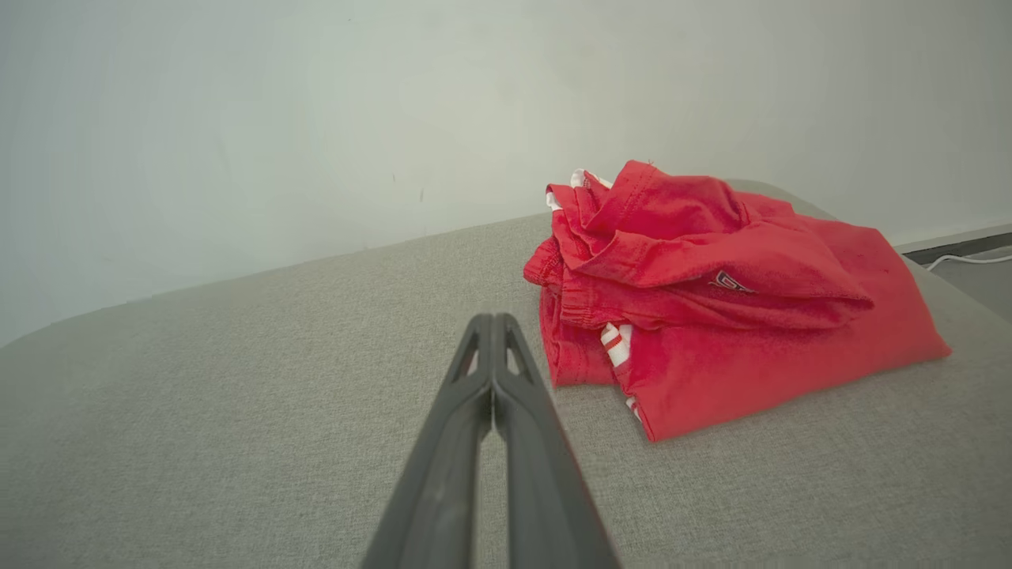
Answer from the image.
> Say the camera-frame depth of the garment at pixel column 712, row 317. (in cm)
Approximately 21.0 centimetres
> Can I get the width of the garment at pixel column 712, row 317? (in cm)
Approximately 13.8 centimetres
